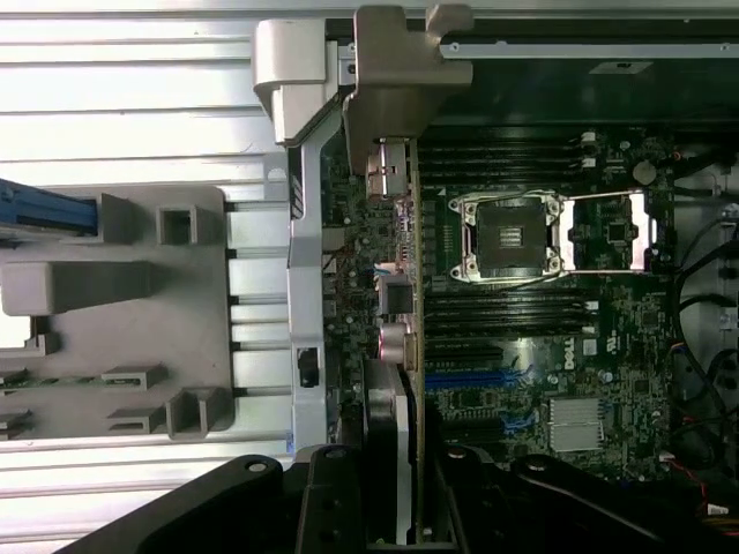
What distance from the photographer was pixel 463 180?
37.0 cm

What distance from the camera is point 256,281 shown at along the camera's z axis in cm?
38.9

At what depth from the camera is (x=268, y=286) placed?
1.277 ft

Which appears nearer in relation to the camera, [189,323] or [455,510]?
[455,510]

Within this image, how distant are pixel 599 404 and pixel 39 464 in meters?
0.481

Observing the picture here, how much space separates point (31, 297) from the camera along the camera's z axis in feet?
0.781

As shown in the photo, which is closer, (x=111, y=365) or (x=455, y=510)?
(x=455, y=510)

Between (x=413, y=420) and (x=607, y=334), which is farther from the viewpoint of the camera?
(x=607, y=334)

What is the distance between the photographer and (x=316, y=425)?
224mm

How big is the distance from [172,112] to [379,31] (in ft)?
1.104

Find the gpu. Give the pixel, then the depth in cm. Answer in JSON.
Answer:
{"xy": [396, 462], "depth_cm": 11.9}

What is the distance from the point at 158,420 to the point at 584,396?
35.8 cm

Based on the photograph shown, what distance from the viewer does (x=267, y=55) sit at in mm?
217

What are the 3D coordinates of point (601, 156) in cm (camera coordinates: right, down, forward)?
(19.3, -10.5, 37.5)

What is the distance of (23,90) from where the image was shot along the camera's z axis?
0.374 meters

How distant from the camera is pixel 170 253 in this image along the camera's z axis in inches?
14.91

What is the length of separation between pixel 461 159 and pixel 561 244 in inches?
4.20

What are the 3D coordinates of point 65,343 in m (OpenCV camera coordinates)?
(-0.255, 0.051, 0.378)
